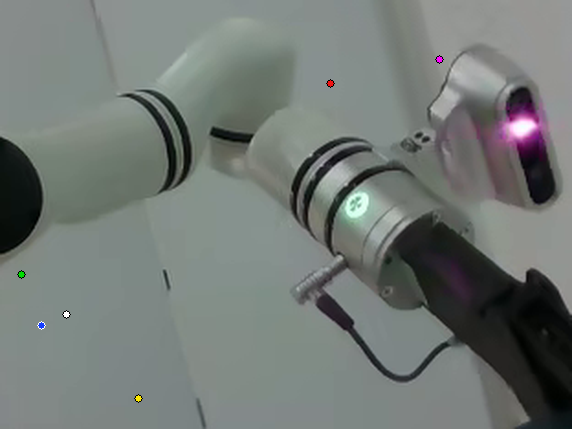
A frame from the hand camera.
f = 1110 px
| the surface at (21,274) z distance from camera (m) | 1.52 |
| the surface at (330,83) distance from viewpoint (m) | 1.50 |
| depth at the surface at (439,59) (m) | 1.37 |
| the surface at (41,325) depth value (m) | 1.51 |
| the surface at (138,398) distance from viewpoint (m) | 1.51 |
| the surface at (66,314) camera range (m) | 1.52 |
